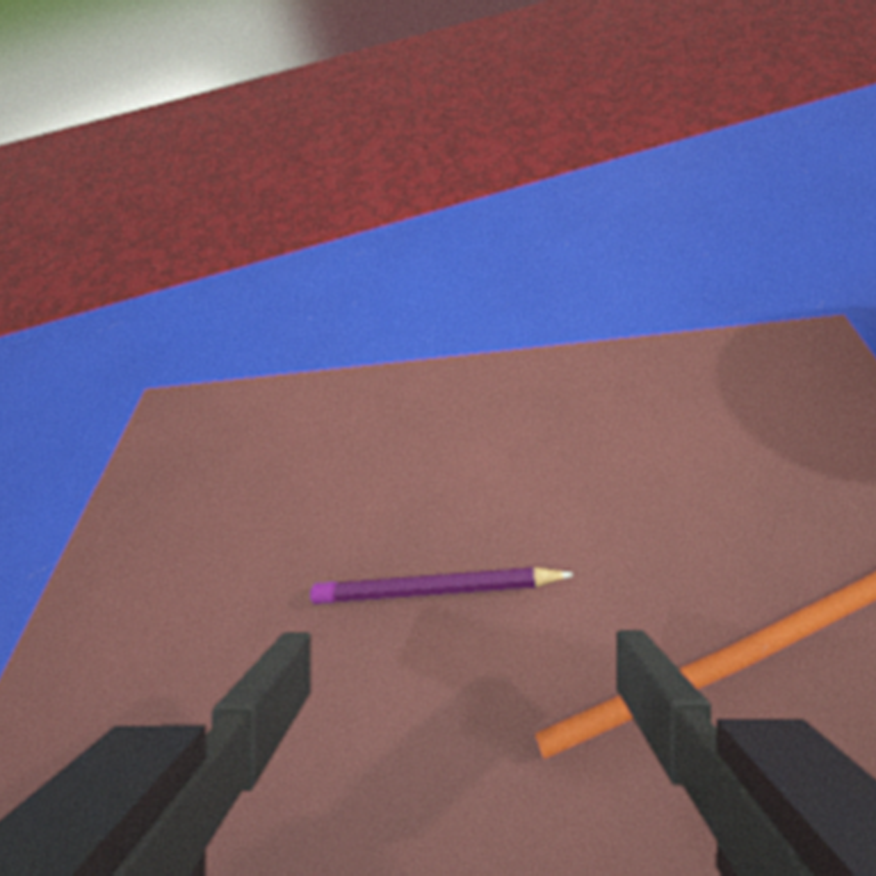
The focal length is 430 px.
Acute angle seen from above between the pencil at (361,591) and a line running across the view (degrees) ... 0
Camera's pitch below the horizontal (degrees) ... 55
